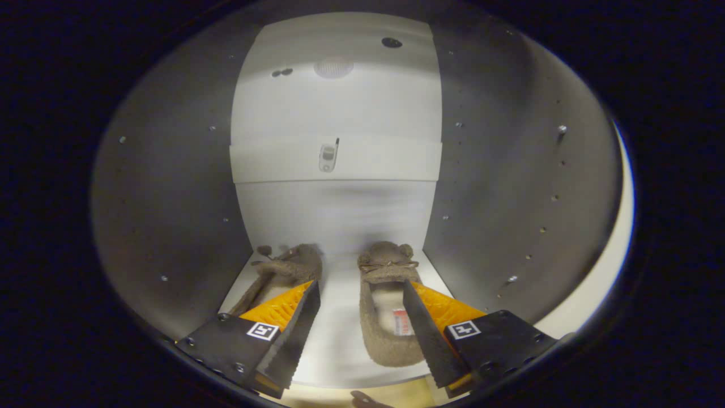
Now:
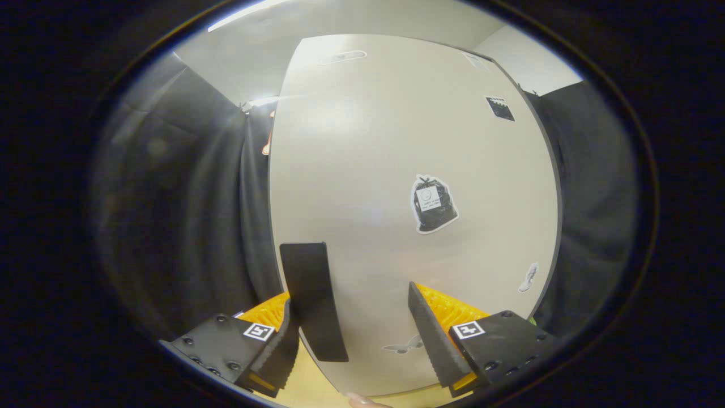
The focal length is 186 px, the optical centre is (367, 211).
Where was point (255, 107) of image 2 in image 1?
out of view
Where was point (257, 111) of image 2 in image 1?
out of view
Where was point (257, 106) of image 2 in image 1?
out of view
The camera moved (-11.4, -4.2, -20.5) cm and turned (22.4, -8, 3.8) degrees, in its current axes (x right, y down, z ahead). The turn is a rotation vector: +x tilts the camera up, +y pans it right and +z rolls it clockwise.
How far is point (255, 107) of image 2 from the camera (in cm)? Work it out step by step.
Same point in image 1: out of view, so can't triangulate
Estimated depth: about 68.8 cm
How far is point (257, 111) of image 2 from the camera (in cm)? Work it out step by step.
Same point in image 1: out of view, so can't triangulate
Estimated depth: about 68.2 cm
